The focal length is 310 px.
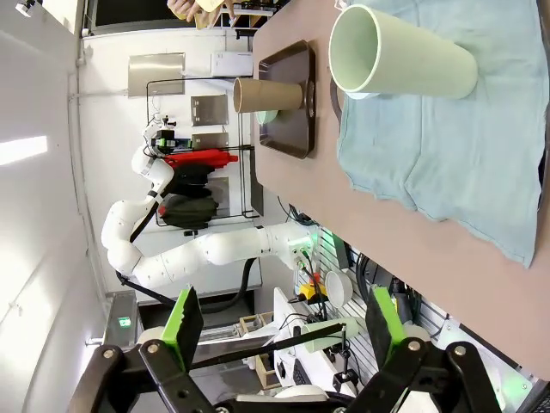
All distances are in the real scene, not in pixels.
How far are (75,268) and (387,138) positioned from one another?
397.6 centimetres

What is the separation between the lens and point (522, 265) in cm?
26.4

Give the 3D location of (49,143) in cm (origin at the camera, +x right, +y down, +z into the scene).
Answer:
(-252.9, -77.4, 272.0)

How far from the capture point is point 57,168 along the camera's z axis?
2.943 meters

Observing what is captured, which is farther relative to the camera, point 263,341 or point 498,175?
point 263,341

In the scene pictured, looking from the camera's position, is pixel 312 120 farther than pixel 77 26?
No

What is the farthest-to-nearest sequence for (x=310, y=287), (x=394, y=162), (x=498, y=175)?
(x=310, y=287)
(x=394, y=162)
(x=498, y=175)

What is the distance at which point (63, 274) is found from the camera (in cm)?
290.3

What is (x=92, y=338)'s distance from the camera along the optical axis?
3414mm

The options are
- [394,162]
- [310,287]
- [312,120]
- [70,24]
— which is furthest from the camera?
[70,24]

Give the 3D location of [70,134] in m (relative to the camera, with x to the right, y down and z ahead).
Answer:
(-2.685, -1.013, 3.294)

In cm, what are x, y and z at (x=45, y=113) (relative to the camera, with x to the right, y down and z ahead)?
(-252.4, -108.7, 258.4)

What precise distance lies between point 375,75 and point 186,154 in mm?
3996

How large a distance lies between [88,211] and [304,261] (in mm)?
3952

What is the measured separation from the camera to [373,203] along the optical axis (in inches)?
20.91

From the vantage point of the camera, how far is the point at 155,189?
1149mm

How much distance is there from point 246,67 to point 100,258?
3517mm

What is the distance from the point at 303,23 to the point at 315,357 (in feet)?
3.477

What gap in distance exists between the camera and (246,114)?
4301 millimetres

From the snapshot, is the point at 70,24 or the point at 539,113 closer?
the point at 539,113

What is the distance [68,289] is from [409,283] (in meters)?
3.747

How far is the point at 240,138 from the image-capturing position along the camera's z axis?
4.360 m

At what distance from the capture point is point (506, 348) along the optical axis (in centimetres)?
27.9
